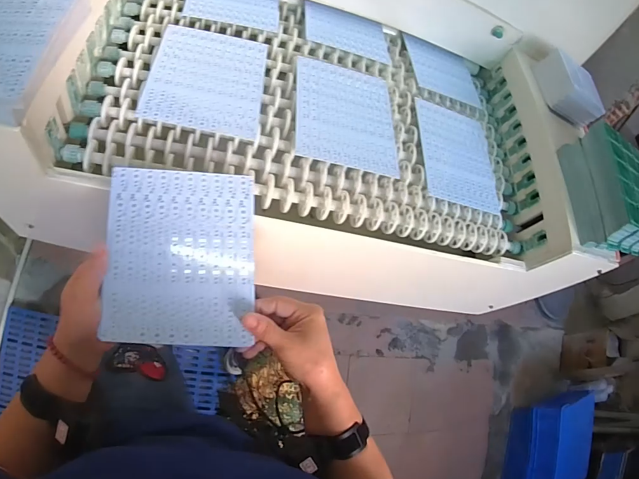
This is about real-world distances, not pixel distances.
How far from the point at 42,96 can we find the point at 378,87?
0.465 meters

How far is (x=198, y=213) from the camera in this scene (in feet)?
1.241

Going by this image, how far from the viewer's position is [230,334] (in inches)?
14.44

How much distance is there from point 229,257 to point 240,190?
0.071 m

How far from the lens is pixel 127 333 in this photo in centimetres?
32.4

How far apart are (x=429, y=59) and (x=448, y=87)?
2.56 inches

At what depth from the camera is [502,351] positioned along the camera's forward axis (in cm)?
171.8

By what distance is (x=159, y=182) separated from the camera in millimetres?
368

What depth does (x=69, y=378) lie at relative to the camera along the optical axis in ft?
1.006

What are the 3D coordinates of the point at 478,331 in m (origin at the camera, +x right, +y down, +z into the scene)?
(0.752, 0.420, 1.664)

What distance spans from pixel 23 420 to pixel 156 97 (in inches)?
15.85

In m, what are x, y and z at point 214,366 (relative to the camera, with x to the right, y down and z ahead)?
(-0.325, 0.422, 1.203)

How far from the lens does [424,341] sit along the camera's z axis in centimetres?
155.0

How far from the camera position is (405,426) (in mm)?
1422

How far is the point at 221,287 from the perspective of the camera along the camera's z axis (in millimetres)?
372

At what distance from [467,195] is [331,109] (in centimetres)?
24.0

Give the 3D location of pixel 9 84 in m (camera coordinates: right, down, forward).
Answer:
(-0.227, -0.118, 0.207)
